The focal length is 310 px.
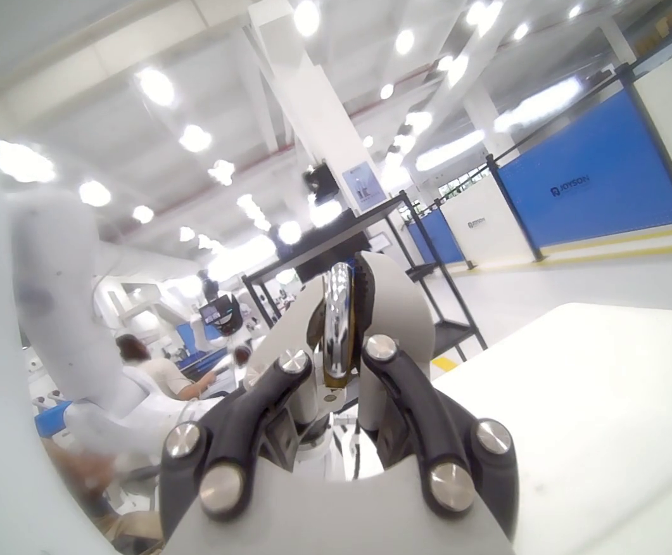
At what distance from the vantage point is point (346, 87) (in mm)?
4328

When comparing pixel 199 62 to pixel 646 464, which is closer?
pixel 646 464

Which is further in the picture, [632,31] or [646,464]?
[632,31]

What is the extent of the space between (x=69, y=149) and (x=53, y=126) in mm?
379

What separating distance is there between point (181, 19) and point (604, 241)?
403.1 centimetres

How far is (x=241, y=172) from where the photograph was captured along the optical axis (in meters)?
5.29

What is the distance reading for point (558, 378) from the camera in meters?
0.45

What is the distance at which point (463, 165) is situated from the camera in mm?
5505

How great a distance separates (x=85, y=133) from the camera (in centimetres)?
319.8

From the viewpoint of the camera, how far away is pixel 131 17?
2.44 m

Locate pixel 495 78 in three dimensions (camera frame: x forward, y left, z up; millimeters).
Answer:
(4943, -2696, 3380)

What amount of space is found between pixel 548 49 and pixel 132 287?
26.538 ft

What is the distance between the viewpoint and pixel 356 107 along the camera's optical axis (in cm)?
484.3

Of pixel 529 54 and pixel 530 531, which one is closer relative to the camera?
pixel 530 531

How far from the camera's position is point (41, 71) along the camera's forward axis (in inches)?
93.94

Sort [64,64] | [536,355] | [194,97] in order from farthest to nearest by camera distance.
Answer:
[194,97]
[64,64]
[536,355]

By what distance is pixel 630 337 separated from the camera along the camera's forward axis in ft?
1.45

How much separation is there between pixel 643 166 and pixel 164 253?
654.9cm

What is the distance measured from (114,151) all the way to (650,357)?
15.529 feet

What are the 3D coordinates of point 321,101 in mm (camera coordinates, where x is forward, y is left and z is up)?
(3123, 153, 1806)

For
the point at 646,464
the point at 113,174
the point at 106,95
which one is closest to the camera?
the point at 646,464

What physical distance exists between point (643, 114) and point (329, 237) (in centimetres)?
207.3

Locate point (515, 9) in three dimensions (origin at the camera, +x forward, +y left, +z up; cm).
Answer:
(356.7, -225.6, 338.8)
